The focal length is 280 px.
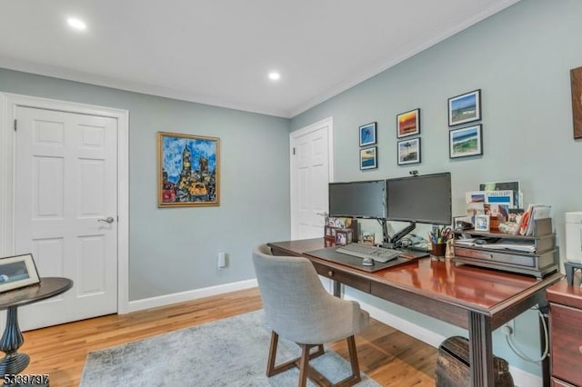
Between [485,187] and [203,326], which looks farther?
[203,326]

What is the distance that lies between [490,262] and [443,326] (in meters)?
0.86

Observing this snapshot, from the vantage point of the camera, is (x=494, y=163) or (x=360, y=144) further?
(x=360, y=144)

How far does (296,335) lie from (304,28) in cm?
199

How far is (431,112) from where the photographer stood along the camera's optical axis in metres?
2.16

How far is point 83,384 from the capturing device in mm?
1755

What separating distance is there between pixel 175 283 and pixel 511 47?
3.53 m

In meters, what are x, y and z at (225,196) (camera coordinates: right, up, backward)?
(-0.80, -0.04, -3.45)

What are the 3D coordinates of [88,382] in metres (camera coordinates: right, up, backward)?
(-1.27, -1.19, -1.77)

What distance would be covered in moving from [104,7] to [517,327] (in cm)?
319

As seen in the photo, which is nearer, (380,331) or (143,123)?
(380,331)

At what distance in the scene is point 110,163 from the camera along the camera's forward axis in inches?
112

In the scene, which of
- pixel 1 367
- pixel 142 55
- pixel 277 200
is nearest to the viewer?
pixel 1 367

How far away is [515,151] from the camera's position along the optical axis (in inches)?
66.7

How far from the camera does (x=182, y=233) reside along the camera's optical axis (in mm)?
3176

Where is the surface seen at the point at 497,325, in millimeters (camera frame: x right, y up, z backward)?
(786, -503, -1067)

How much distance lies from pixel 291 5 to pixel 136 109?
6.65 feet

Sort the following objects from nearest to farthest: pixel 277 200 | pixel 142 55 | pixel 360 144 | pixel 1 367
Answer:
pixel 1 367
pixel 142 55
pixel 360 144
pixel 277 200

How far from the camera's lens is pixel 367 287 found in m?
1.50

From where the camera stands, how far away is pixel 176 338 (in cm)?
232

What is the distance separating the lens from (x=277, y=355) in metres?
2.05

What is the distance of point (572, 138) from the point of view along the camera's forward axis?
1478mm

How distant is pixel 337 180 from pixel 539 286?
202 cm
